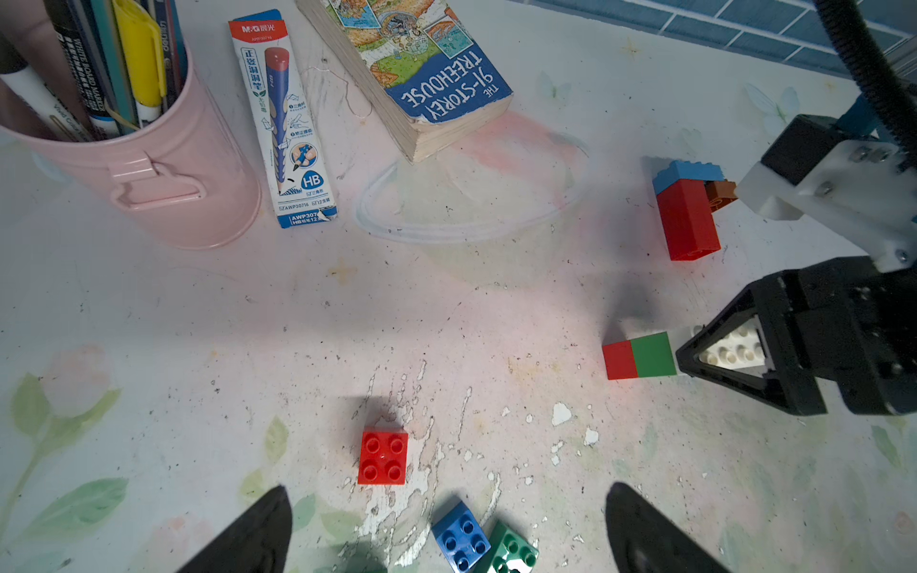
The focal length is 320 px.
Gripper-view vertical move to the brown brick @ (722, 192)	up
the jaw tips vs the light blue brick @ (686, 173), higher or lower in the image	lower
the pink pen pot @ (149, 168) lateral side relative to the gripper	left
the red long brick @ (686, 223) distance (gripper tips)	376 millimetres
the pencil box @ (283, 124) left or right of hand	left
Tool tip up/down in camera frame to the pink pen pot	up
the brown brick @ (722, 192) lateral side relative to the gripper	right
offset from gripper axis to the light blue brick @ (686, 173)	right by 261 millimetres, then up by 51 millimetres
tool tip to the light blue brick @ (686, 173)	411 millimetres
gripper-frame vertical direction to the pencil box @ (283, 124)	up
